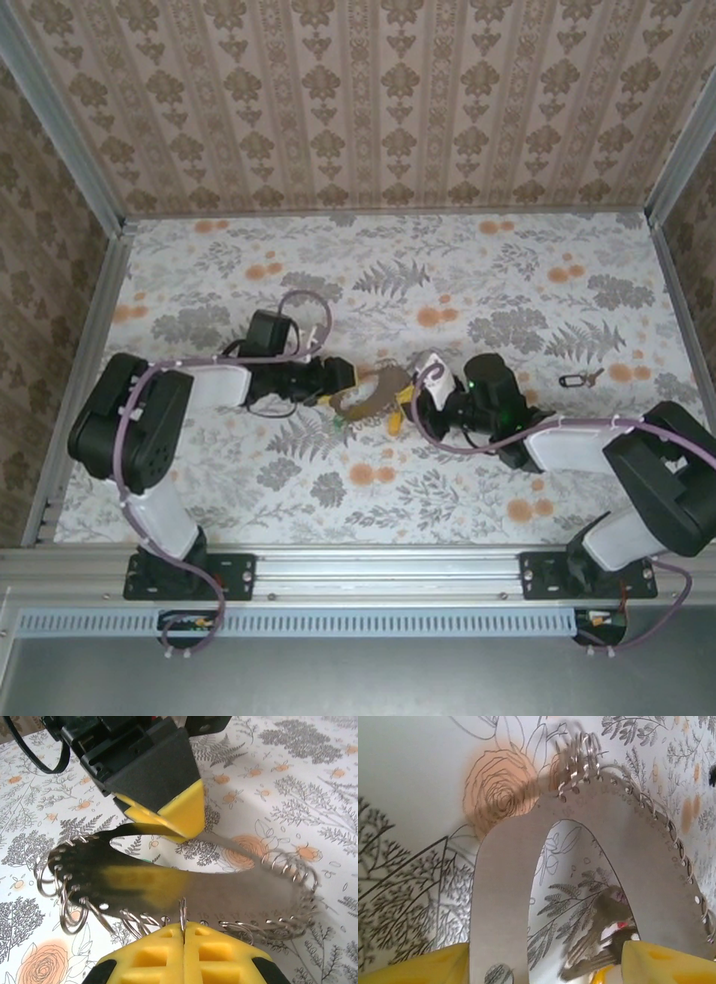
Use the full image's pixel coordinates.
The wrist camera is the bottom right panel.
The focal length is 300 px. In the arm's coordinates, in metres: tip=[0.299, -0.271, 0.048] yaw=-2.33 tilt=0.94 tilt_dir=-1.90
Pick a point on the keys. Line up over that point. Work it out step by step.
Keys: pixel (602, 941)
Spot straight below the gripper: (482, 930)
Offset right in the image ~ 0.092 m
Offset up in the image ~ -0.036 m
Image right, in the arm's axes = (cos(yaw), sin(yaw)) = (cos(-2.33), sin(-2.33)) = (-0.688, -0.725)
Image up, in the arm's axes = (-sin(yaw), cos(yaw)) = (0.725, -0.688)
Move = offset right * image right + offset up * image up = 0.092 * (-0.688, -0.725) + (-0.036) * (0.725, -0.688) = (-0.089, -0.042) m
Goal = tip + move = (0.299, -0.271) + (-0.089, -0.042) = (0.210, -0.313) m
Distance to move = sqrt((-0.089)**2 + (-0.042)**2) = 0.098 m
Lined up before moving (within 0.02 m)? 0.098 >= 0.02, so no
